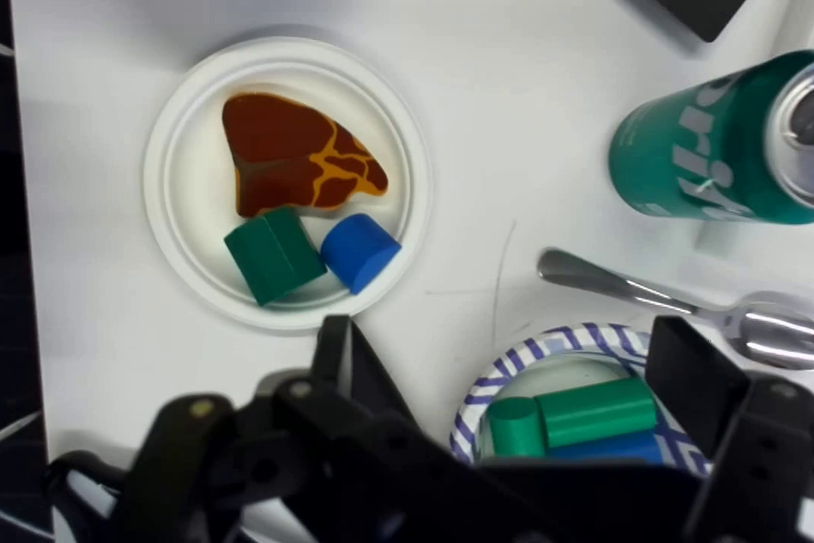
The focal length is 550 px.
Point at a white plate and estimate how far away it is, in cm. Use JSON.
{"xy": [197, 188], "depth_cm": 29.6}
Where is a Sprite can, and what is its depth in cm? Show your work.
Position in the image: (729, 142)
Edge pixels: (739, 71), (739, 221)
Span in pixels = 221 − 71 = 150 px
Real span ≈ 6.0 cm
Depth = focal length × real span / span in pixels = 550 × 6.0 / 150 = 22.0 cm
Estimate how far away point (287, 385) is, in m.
0.115
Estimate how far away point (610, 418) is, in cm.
30.1
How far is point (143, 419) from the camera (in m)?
0.315
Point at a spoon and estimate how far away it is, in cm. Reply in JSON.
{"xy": [775, 332], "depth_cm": 31.6}
